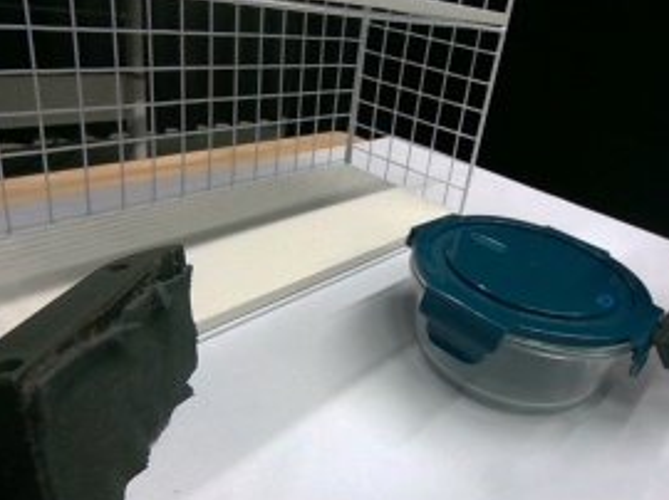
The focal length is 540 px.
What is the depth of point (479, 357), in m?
0.291
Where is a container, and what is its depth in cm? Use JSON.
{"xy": [521, 308], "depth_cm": 29.5}
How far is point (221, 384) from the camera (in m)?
0.288
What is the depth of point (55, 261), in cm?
33.8
